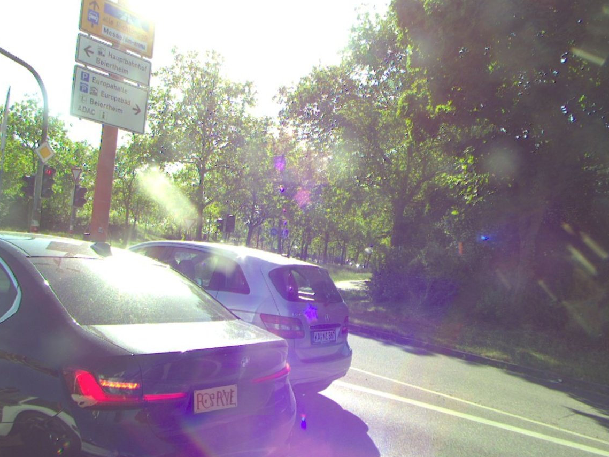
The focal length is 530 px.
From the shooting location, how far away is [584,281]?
13.4 m

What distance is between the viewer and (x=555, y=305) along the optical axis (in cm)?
1306

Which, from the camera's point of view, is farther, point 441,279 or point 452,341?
point 441,279

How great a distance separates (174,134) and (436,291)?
955 inches

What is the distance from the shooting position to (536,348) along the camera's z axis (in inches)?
483

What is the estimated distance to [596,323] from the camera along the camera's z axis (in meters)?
12.3

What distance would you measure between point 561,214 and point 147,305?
49.6 ft

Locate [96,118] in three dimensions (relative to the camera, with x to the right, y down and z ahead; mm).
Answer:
(-5064, -2564, 12843)

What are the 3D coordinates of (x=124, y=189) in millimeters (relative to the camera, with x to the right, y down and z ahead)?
(-18563, -3801, 53938)

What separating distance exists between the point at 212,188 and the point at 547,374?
29656 millimetres

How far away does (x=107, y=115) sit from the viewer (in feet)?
42.9

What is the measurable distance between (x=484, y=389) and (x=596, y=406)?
169 cm

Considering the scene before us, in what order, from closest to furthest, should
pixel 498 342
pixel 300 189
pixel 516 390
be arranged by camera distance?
pixel 516 390
pixel 498 342
pixel 300 189

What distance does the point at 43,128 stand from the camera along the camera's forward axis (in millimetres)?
38449

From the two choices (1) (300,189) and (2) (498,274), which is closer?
(2) (498,274)

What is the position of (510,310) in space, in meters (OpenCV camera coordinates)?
(5.40, 2.09, 13.91)

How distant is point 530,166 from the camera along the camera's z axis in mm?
12041

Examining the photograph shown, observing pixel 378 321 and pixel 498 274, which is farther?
pixel 498 274

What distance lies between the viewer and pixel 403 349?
11419 mm

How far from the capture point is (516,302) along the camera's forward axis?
13.9 m

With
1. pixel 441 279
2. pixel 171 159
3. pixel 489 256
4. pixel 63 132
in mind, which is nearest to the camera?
pixel 441 279

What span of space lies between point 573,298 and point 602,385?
4158mm

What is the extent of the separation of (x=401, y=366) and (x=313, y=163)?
22.3 metres
